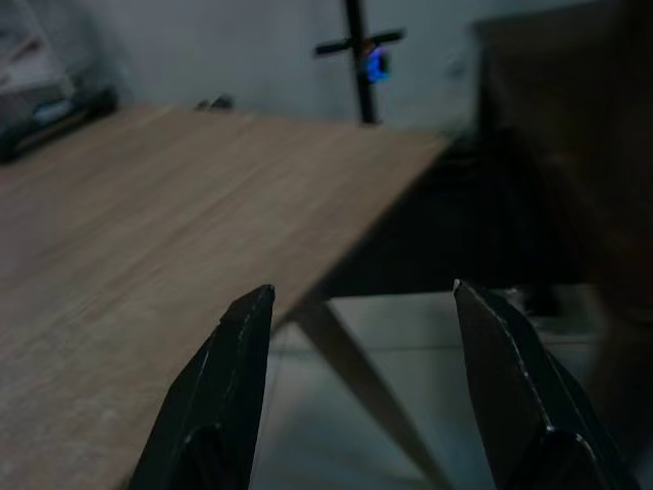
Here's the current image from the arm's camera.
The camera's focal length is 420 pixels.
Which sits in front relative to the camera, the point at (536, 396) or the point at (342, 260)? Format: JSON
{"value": "point at (536, 396)"}
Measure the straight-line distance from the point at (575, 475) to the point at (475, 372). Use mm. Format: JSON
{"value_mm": 32}
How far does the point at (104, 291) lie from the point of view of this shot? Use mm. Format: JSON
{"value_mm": 281}
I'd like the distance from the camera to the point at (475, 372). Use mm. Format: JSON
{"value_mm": 97}
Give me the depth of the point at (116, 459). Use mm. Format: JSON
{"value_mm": 202}
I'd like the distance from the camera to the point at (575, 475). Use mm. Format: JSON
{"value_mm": 65}
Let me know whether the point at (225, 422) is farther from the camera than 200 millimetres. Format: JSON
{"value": false}
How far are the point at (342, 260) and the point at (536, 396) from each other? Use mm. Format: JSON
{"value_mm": 200}
